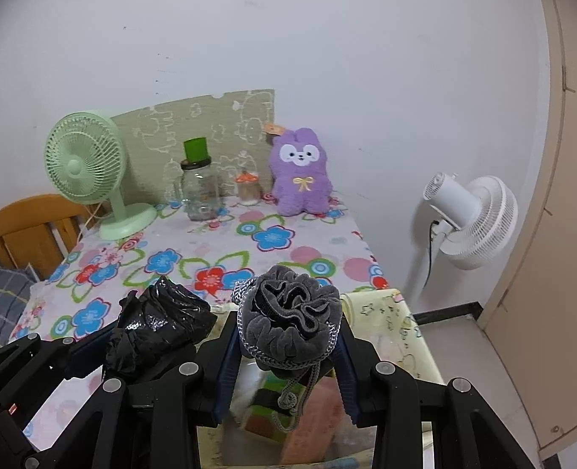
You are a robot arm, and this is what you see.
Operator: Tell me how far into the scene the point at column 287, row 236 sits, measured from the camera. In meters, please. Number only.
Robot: 0.508
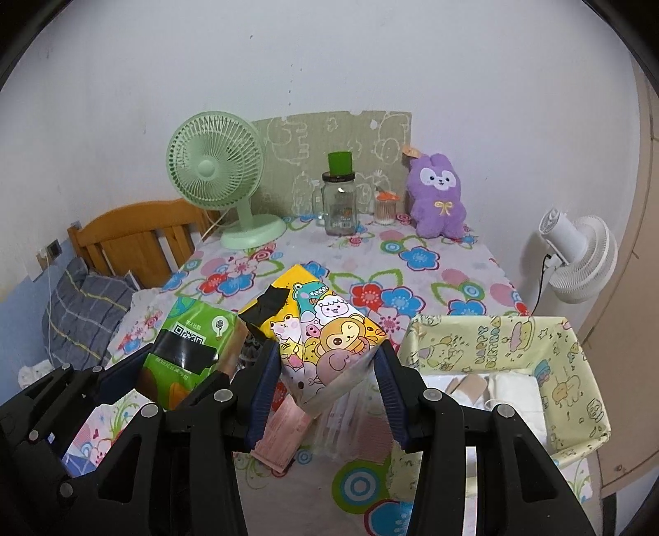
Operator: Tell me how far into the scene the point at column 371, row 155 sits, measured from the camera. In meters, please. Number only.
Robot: 0.577
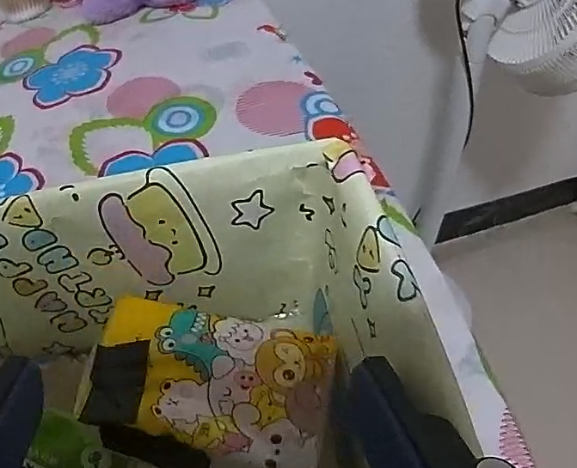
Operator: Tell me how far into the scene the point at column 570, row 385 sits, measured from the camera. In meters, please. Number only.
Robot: 0.941
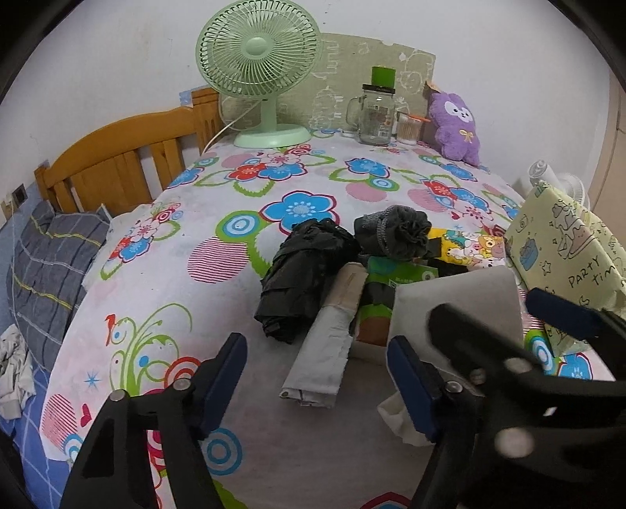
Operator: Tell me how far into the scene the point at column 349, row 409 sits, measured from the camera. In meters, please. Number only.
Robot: 0.115
